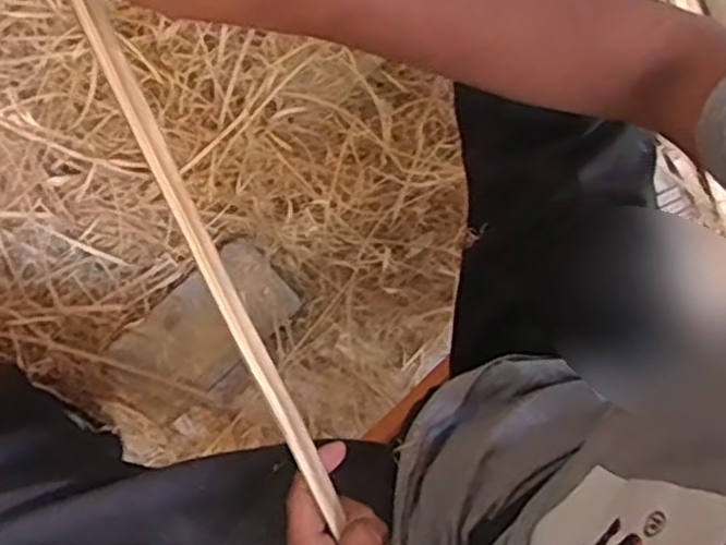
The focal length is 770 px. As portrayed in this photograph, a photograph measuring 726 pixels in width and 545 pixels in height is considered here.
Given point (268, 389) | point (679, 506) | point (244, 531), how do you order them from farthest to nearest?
point (244, 531), point (268, 389), point (679, 506)

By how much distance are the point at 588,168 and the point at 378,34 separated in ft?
0.646

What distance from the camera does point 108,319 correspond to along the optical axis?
854mm

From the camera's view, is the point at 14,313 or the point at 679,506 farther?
the point at 14,313

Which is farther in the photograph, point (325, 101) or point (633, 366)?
point (325, 101)

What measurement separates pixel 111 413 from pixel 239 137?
0.349m

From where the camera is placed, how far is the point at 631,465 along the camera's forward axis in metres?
0.427

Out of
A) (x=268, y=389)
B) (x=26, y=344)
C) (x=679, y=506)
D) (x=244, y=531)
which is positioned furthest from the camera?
(x=26, y=344)

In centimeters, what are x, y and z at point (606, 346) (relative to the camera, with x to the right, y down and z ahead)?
(17.5, 5.3, 55.6)

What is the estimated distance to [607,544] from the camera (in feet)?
1.274

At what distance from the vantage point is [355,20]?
17.10 inches

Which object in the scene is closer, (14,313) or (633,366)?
(633,366)

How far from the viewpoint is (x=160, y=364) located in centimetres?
85.4

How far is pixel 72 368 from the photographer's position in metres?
0.856

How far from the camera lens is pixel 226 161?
2.842ft

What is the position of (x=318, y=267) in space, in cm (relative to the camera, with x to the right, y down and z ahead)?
(-5.2, -0.6, 90.7)

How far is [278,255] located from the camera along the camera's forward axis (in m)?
0.896

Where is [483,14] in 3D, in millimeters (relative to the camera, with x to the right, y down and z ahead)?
(65, -140, 419)

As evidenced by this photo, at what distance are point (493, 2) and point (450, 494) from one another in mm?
316

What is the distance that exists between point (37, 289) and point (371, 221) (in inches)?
15.05

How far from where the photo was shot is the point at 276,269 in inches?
35.61

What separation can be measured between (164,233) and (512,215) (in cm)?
45.8

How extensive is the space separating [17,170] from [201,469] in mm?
479
